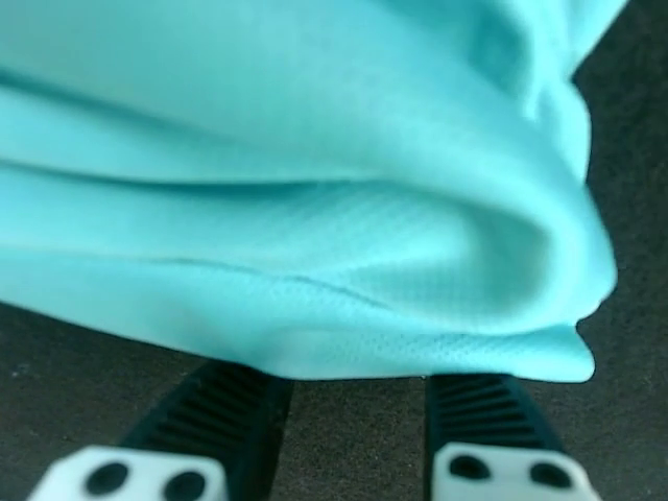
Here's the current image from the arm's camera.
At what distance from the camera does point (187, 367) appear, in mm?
153 mm
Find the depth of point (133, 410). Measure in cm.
17.2 cm
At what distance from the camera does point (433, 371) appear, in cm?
10.1 cm
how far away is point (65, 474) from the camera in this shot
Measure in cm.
7.2 cm
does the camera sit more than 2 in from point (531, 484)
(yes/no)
Yes
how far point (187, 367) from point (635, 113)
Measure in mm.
138 mm
